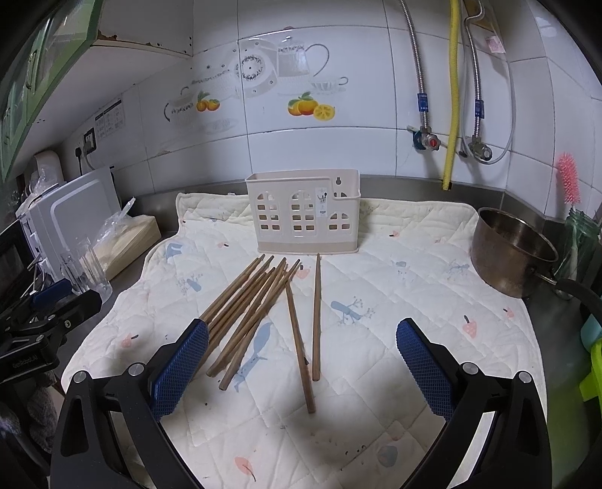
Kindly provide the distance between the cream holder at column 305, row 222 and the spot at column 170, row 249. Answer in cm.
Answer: 30.5 cm
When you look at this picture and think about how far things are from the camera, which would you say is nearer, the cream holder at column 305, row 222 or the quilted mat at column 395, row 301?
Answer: The quilted mat
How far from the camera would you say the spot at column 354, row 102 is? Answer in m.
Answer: 0.393 m
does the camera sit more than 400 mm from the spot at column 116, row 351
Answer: No
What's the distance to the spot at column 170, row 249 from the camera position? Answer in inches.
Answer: 17.9 in
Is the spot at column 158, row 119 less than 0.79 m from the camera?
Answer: Yes
